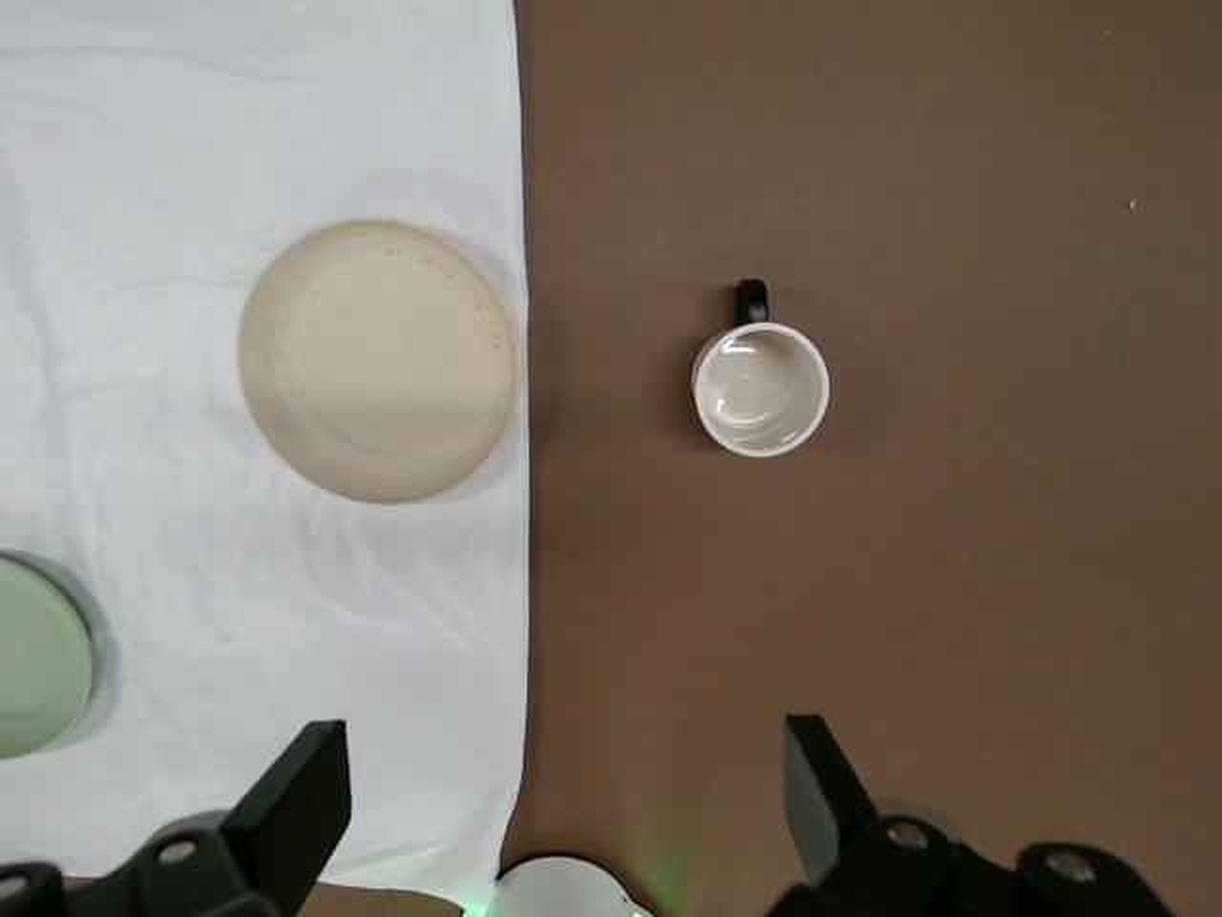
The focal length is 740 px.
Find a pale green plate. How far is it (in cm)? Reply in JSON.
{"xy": [29, 660], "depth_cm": 66.6}
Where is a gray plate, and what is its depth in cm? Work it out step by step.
Location: (379, 360)
Edge pixels: (275, 258), (481, 464)
Apparent size = √((481 − 275)² + (464 − 258)²) = 291 px
Physical size ≈ 22.7 cm
Depth = focal length × physical size / apparent size = 740 × 22.7 / 291 = 57.7 cm
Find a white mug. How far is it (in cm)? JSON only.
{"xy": [758, 386], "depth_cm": 60.7}
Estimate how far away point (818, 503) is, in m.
0.633
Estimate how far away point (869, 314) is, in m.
0.600
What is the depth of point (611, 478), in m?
0.631
